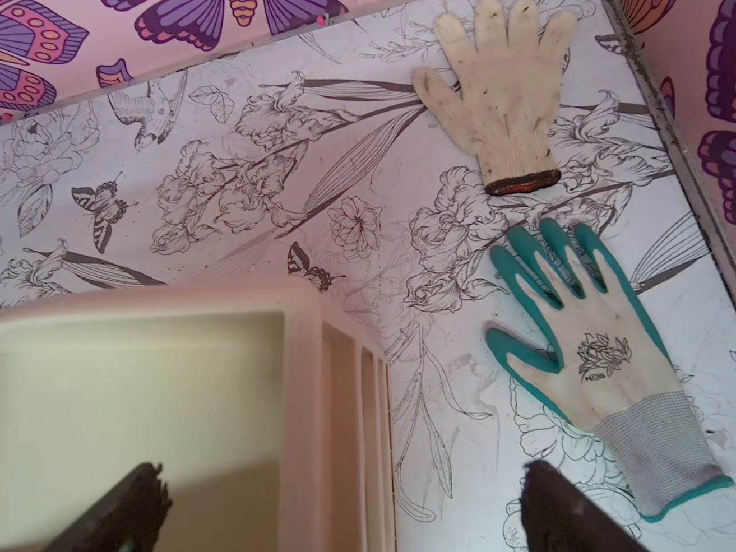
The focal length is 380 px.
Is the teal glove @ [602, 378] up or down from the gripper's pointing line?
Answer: Down.
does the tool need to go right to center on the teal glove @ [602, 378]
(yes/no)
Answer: Yes.
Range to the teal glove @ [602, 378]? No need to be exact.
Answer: 30 centimeters.
